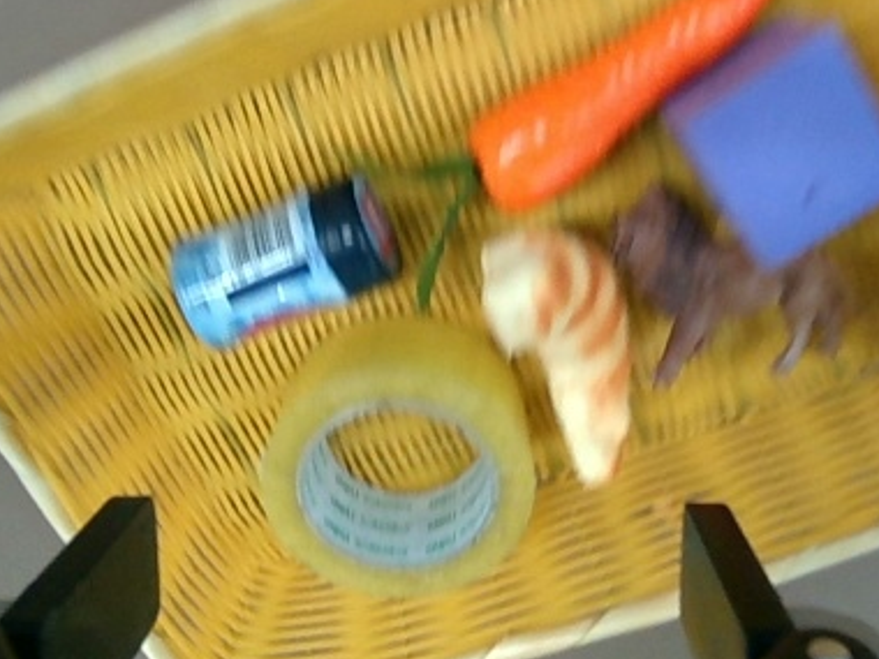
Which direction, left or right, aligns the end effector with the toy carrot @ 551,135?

right

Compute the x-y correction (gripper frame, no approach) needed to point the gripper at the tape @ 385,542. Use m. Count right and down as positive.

(-0.03, 0.11)

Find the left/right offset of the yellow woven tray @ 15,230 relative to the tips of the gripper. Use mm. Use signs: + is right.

-180

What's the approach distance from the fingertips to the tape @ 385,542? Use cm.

21

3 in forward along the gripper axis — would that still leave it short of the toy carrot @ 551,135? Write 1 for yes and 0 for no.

1

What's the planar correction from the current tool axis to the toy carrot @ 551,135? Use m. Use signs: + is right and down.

(0.04, -0.06)

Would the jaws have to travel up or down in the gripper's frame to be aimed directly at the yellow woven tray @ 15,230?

up

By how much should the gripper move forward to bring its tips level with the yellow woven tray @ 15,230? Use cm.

21

